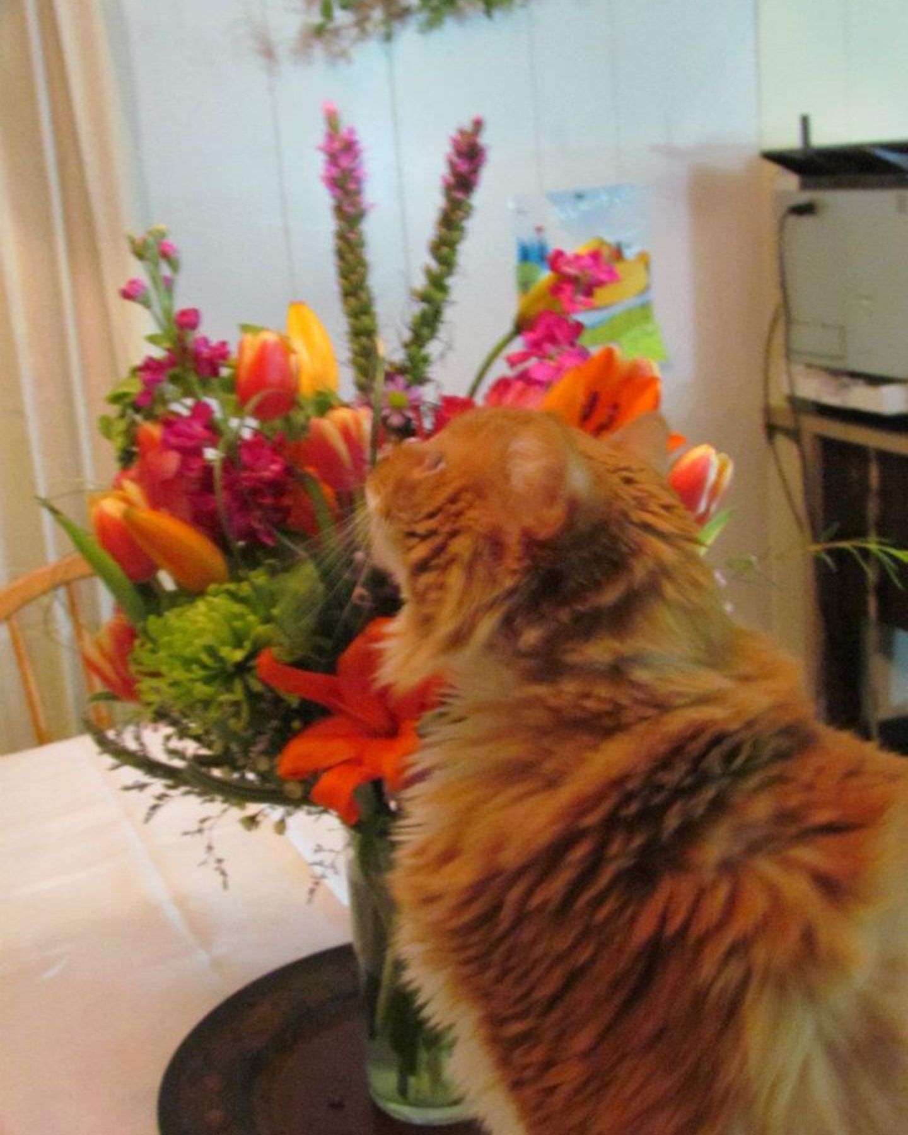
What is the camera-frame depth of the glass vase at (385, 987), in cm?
82.9
